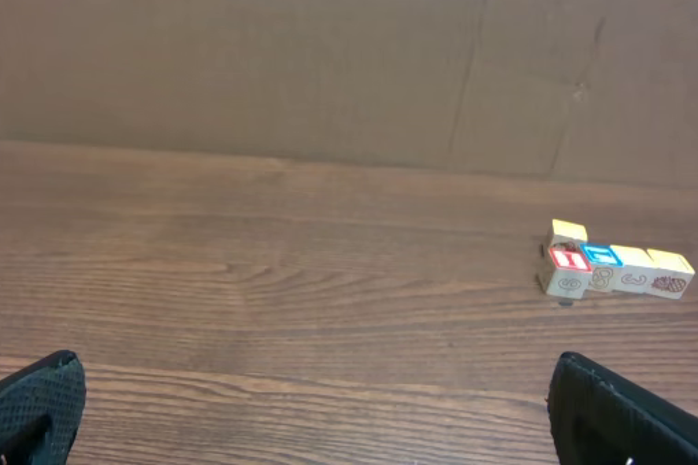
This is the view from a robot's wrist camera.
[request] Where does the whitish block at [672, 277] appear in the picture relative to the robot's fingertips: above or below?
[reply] above
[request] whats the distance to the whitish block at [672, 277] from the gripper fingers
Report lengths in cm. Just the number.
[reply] 43.4
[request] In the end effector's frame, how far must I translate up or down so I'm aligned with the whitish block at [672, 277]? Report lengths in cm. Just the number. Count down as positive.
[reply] 14.5
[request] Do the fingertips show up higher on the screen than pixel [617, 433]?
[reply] yes
